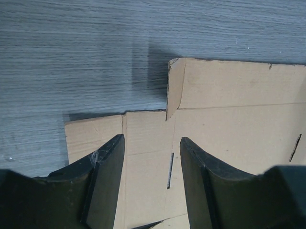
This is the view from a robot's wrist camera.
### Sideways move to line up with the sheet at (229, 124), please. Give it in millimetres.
right: 110

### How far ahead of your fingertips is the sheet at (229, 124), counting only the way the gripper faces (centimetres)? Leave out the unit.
7.7

